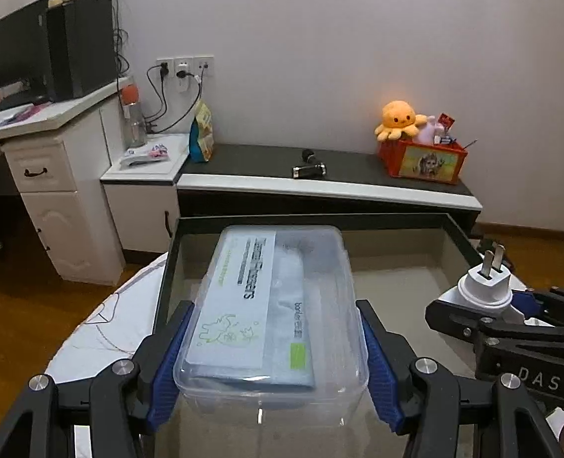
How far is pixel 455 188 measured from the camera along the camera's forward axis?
113.2 centimetres

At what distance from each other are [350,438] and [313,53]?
1.218 metres

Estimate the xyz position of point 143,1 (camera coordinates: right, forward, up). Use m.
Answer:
(-0.548, 0.885, 0.918)

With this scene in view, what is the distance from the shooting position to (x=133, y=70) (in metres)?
1.070

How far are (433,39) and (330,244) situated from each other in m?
1.320

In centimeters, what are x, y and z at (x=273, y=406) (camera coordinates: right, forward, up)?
(-0.2, 8.0, -5.3)

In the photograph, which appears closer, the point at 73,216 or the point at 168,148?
the point at 73,216

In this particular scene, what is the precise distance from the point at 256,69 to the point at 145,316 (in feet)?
3.652

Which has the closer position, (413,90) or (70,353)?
(70,353)

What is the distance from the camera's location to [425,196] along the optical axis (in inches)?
41.15

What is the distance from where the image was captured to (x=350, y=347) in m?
0.089

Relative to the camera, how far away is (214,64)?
1.080 meters

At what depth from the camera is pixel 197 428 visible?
17.0cm

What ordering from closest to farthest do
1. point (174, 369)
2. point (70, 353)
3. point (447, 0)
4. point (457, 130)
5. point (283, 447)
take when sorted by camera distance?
point (174, 369), point (283, 447), point (70, 353), point (447, 0), point (457, 130)

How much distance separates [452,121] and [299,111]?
69.8cm

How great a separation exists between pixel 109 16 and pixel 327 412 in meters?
1.334

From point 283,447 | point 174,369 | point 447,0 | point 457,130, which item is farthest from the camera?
point 457,130

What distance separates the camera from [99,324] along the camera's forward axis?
227 mm

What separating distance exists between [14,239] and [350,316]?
1911mm

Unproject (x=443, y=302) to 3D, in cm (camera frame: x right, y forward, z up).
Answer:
(9.5, 15.9, -4.3)

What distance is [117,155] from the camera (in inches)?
42.04

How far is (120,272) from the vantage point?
1.168 metres

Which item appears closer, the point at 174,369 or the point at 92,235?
the point at 174,369
